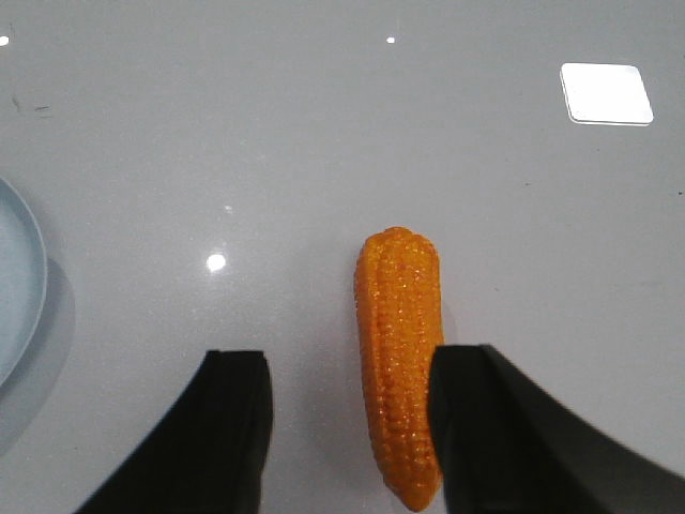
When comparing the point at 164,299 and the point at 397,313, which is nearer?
the point at 397,313

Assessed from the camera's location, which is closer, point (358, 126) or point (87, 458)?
point (87, 458)

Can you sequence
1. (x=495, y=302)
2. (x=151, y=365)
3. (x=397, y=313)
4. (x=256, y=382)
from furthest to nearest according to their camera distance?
(x=495, y=302)
(x=151, y=365)
(x=397, y=313)
(x=256, y=382)

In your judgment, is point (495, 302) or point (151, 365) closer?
point (151, 365)

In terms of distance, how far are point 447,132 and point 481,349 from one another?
289 mm

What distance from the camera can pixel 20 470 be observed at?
10.22 inches

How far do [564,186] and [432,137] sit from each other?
0.308 feet

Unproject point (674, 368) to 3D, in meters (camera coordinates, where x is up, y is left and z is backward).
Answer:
(-0.067, -0.182, -0.288)

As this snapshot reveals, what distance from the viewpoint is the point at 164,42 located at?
1.398 feet

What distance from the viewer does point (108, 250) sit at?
0.325 meters

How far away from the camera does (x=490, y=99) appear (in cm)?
39.5

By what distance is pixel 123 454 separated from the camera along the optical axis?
264mm

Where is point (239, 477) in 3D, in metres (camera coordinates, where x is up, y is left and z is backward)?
(-0.034, 0.015, -0.078)

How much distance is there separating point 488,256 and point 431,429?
0.745 feet

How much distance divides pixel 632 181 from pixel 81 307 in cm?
35.5

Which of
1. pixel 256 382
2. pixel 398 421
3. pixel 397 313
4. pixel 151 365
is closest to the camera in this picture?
pixel 256 382

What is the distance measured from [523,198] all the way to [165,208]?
0.233m

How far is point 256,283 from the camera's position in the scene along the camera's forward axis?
314mm

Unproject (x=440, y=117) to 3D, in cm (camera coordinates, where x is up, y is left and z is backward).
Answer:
(9.3, -7.4, -38.5)

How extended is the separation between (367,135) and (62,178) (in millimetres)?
208

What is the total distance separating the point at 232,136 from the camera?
1.228ft

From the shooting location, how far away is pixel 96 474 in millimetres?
259

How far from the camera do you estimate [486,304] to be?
12.11 inches
